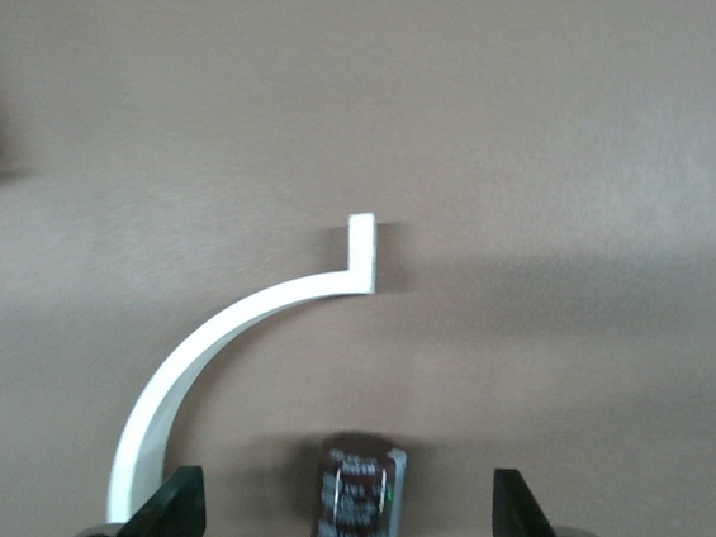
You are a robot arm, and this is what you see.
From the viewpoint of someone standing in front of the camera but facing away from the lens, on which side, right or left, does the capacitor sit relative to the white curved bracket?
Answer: right
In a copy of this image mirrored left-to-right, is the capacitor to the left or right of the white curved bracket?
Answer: left
